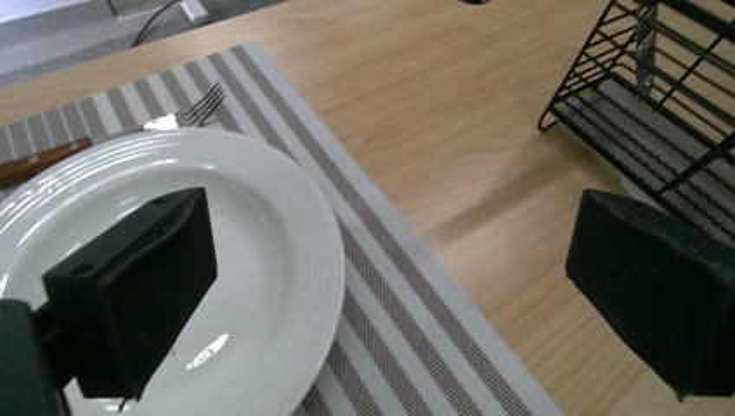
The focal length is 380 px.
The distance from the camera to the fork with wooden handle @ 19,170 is 26.0 cm.
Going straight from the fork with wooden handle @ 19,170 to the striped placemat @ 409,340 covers 28.9 cm.
